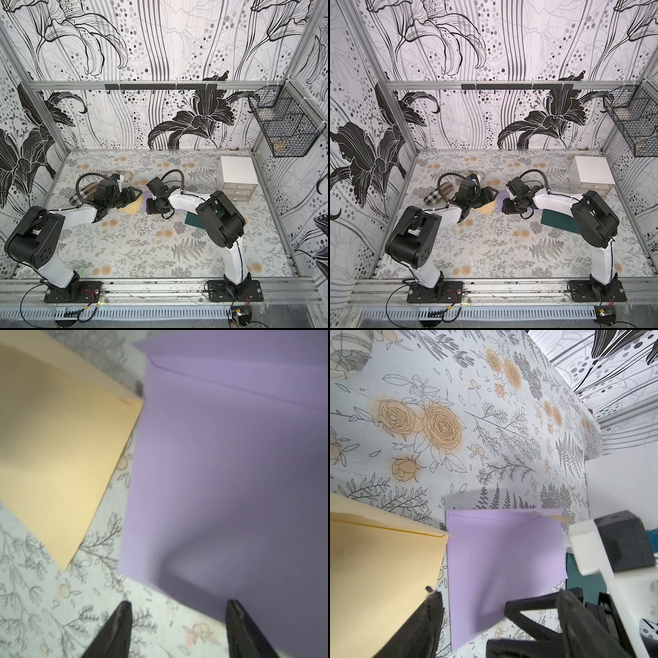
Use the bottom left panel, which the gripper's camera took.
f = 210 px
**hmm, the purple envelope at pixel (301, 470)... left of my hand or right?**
right

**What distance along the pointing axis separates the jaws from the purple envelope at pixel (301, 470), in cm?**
1.4

